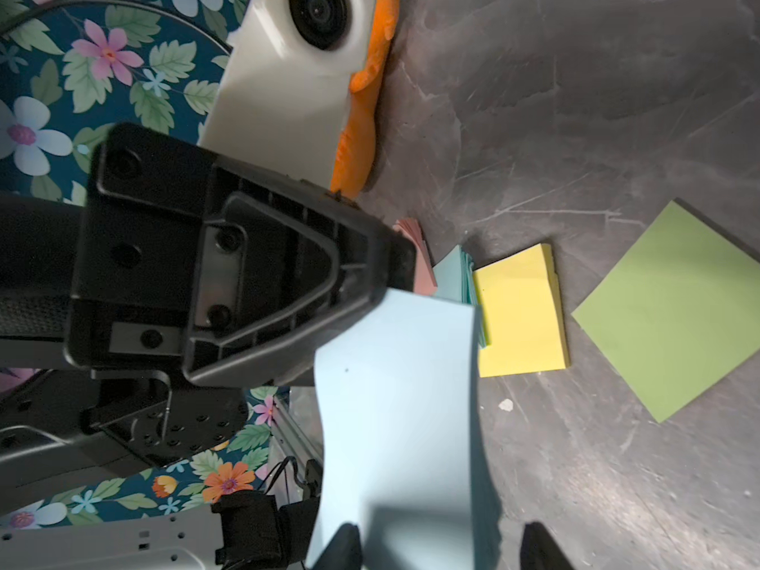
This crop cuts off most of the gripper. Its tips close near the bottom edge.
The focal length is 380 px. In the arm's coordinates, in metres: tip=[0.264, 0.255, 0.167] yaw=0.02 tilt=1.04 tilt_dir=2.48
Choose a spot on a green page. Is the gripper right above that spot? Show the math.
Green page: pixel (688, 304)
Going straight down, the gripper lands at: (431, 543)
Error right in the picture ≈ 0.008 m
Error up in the picture ≈ 0.073 m
Picture right, in the arm's axes = (cos(yaw), sin(yaw)) = (cos(0.02), sin(0.02)) = (1.000, 0.020)
Picture up, in the arm's axes = (-sin(yaw), cos(yaw)) = (-0.020, 1.000)
Move = error right × picture right + error up × picture up = 0.008 × (1.000, 0.020) + 0.073 × (-0.020, 1.000) = (0.007, 0.073) m
Target = tip + move = (0.264, 0.255) + (0.007, 0.073) = (0.271, 0.328) m
Length of the move = √(0.007² + 0.073²) = 0.073 m
Lined up (within 0.02 m)? 0.073 ≥ 0.02, so no
